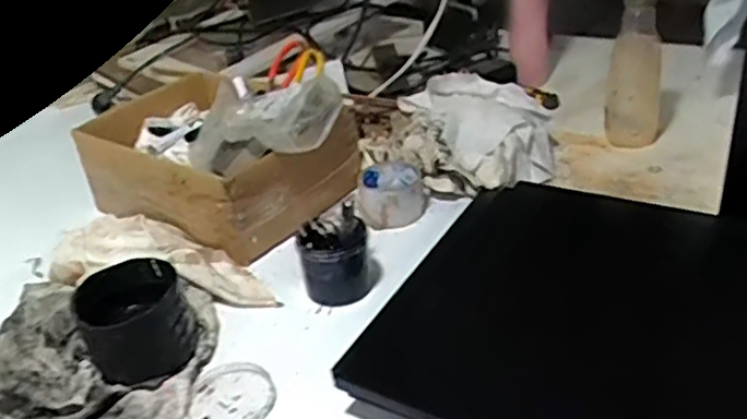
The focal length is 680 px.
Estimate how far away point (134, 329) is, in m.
0.649
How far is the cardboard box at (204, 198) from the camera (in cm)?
99.3
